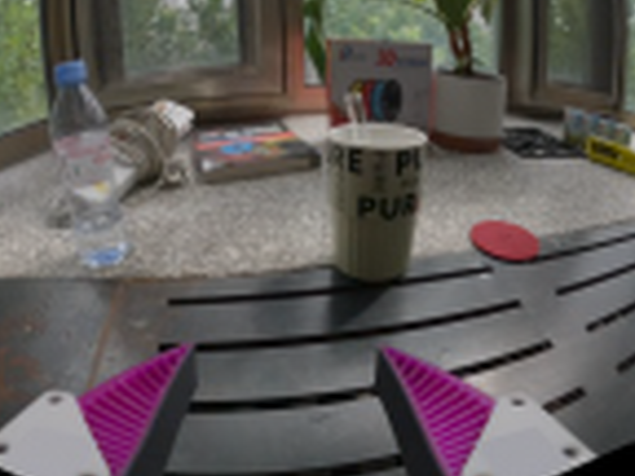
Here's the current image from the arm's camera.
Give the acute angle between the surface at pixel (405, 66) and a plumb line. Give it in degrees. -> 2
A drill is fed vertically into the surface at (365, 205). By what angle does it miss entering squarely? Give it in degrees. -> 88
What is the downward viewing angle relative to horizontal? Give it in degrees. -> 30
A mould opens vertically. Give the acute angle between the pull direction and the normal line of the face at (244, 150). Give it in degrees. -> 1
